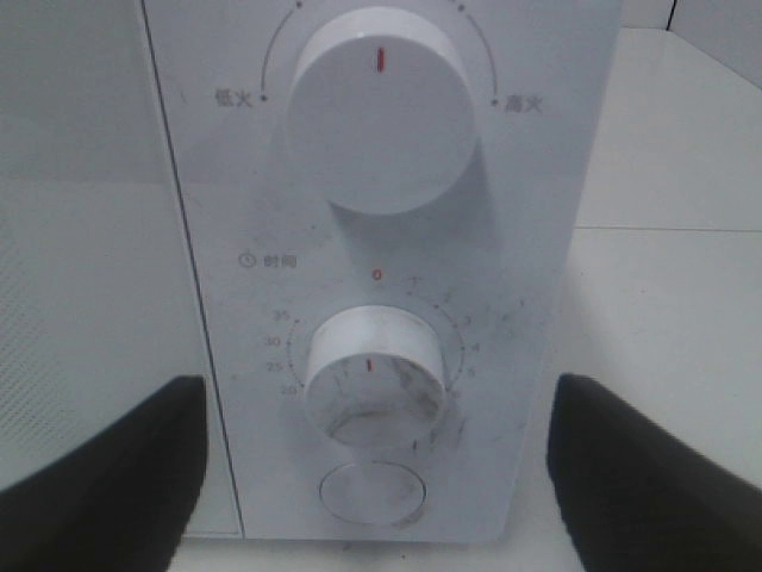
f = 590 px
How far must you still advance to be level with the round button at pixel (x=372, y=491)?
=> 0.059 metres
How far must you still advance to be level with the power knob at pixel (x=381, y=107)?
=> 0.011 metres
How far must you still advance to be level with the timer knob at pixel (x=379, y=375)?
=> 0.026 metres
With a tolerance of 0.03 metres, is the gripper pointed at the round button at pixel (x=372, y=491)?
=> No
